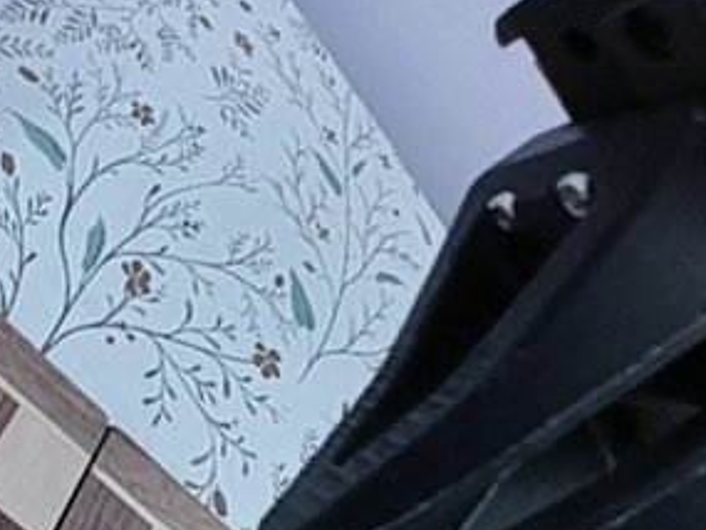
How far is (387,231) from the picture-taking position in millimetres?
528

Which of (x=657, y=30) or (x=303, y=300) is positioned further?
(x=303, y=300)

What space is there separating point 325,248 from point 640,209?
0.37m

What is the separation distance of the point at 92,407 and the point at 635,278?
193 millimetres

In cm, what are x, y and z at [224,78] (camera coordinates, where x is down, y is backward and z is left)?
(-10.1, -44.5, 6.8)

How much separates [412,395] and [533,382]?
0.105 ft

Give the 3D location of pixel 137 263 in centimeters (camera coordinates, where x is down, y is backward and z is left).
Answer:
(-0.1, -32.8, 8.5)

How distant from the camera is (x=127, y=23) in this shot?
0.40 meters

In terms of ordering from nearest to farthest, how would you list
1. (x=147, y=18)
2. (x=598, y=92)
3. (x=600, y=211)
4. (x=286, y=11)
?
(x=600, y=211)
(x=598, y=92)
(x=147, y=18)
(x=286, y=11)

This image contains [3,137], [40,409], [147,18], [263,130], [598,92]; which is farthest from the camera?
[263,130]

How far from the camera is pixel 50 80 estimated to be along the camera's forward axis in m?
0.33

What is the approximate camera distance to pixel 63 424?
0.23 meters

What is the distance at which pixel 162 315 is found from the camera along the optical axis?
32.7 cm

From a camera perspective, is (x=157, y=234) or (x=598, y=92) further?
(x=157, y=234)

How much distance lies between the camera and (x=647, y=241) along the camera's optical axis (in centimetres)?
9.0

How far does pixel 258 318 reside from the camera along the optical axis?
1.239ft

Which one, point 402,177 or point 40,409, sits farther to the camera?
point 402,177

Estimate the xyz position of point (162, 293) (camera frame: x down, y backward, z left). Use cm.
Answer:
(1.1, -33.2, 7.6)

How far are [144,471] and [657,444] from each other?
186 millimetres

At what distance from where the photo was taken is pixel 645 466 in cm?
9.8

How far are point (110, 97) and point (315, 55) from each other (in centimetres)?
22.4

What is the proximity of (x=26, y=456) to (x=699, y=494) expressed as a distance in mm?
182

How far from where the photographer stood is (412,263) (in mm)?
538
